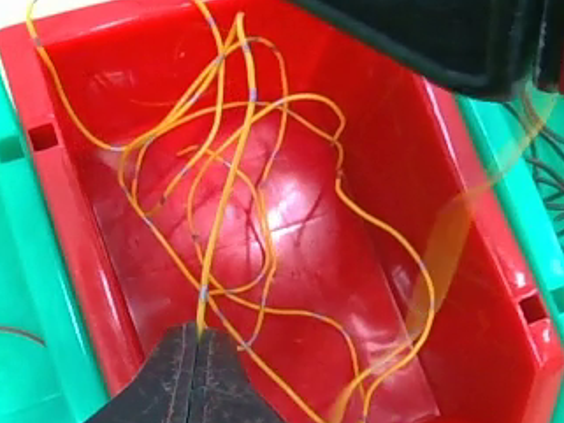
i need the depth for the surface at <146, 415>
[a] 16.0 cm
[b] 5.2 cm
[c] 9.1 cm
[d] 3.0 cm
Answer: [c] 9.1 cm
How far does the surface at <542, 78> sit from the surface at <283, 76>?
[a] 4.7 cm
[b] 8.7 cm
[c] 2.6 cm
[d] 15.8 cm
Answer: [d] 15.8 cm
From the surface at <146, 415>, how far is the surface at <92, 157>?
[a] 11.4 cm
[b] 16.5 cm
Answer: [b] 16.5 cm
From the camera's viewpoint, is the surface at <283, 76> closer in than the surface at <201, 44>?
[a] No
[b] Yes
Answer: [a] No
